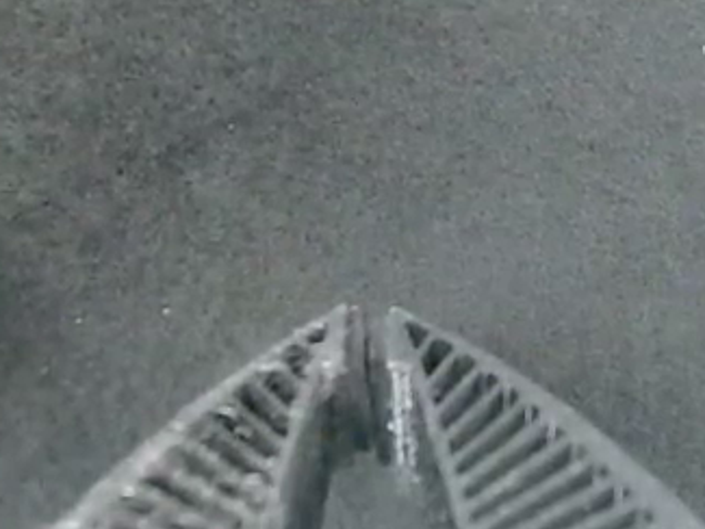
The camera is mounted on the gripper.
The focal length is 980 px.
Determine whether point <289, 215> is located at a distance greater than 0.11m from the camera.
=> yes
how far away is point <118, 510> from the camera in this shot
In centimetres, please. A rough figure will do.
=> 10cm
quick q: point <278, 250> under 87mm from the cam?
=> no
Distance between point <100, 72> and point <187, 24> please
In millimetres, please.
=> 20mm
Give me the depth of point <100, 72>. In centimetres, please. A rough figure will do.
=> 19cm
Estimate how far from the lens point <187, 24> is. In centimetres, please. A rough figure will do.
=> 20cm
